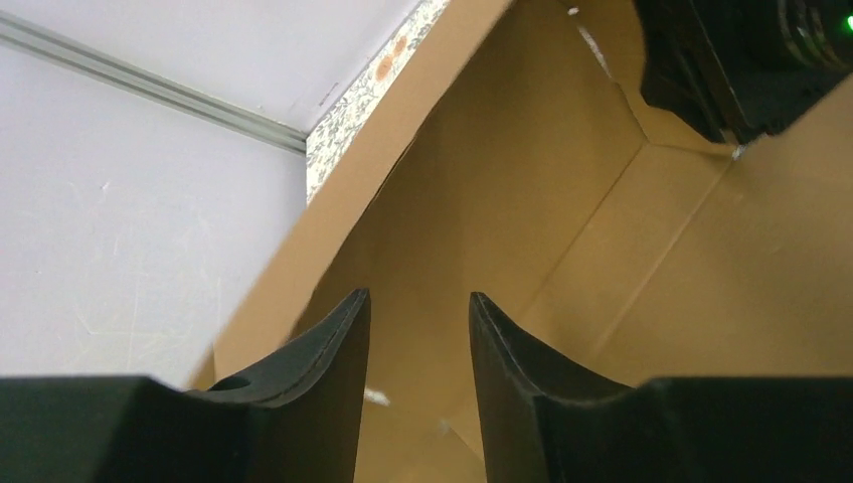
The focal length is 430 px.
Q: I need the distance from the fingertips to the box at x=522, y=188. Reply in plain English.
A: Roughly 15.1 cm.
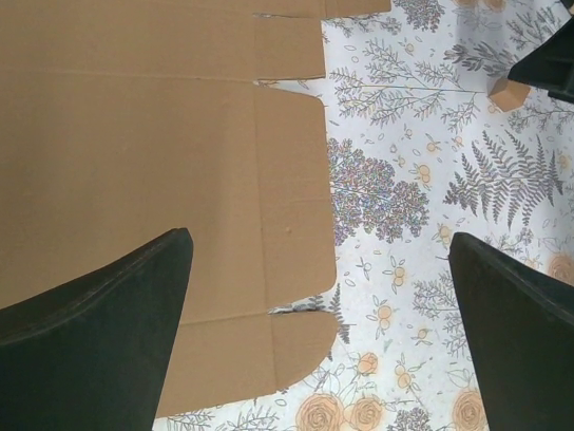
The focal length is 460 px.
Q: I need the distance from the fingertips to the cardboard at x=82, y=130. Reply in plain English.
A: Roughly 24.3 cm.
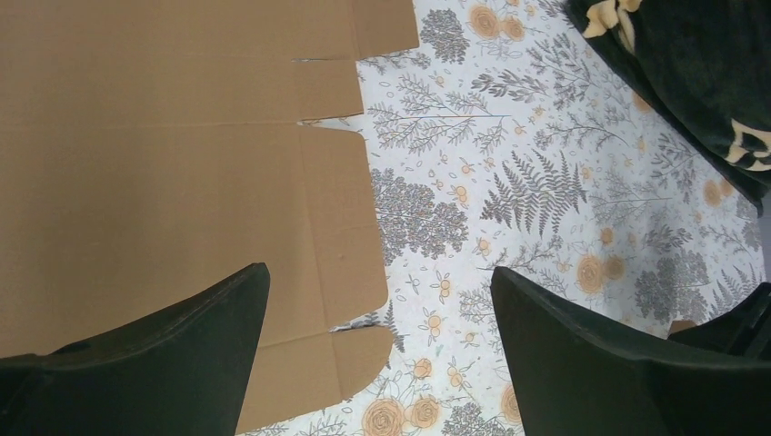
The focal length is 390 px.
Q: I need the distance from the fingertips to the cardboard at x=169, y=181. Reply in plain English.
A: Roughly 22.8 cm.
